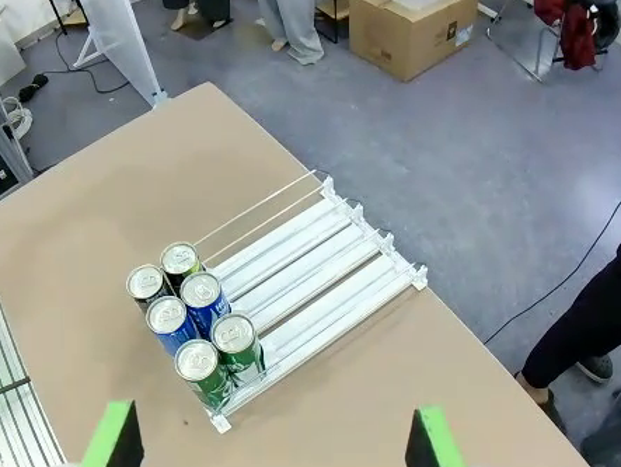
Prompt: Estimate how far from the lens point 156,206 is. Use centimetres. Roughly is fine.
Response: ~88 centimetres.

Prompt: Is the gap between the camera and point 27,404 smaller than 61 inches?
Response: Yep.

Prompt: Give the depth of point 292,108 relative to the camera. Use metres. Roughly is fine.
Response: ~2.31 metres.

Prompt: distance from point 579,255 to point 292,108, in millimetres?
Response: ~1416 millimetres.

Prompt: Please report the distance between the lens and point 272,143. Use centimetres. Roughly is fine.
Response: ~95 centimetres.

